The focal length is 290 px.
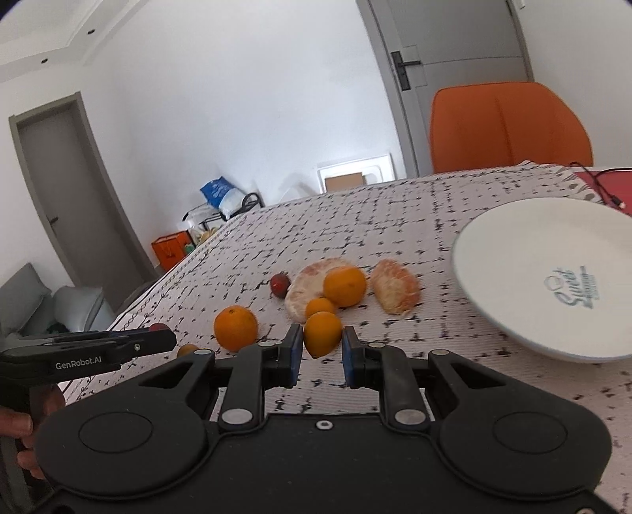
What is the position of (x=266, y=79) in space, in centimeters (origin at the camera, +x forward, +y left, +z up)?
(156.2, 36.0, 112.5)

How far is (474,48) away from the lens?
1.135 metres

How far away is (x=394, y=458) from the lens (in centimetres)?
4.4

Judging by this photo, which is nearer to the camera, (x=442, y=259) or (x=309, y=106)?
(x=442, y=259)

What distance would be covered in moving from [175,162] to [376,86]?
1.617 meters

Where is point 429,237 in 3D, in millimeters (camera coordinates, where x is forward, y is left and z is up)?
(315, -117, 26)

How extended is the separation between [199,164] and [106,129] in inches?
47.15

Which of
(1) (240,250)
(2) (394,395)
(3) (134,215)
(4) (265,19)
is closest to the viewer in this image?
(2) (394,395)

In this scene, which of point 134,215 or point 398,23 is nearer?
point 398,23

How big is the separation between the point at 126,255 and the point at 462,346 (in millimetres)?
2935

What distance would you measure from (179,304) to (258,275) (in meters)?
0.121

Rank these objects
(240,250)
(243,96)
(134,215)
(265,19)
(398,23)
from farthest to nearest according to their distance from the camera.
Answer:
(134,215), (243,96), (265,19), (398,23), (240,250)

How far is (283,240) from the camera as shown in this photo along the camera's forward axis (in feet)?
1.419

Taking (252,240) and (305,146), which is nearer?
(252,240)

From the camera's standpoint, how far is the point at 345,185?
5.805 ft

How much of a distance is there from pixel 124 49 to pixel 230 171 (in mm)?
1581

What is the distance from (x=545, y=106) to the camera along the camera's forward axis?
1.777ft

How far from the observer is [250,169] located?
1.937 meters

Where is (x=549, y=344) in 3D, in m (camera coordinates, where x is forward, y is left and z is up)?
(0.116, -0.116, -0.043)

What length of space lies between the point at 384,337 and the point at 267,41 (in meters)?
1.883

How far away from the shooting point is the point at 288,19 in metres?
1.308

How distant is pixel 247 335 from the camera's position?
9.56 inches

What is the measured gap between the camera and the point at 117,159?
2153mm
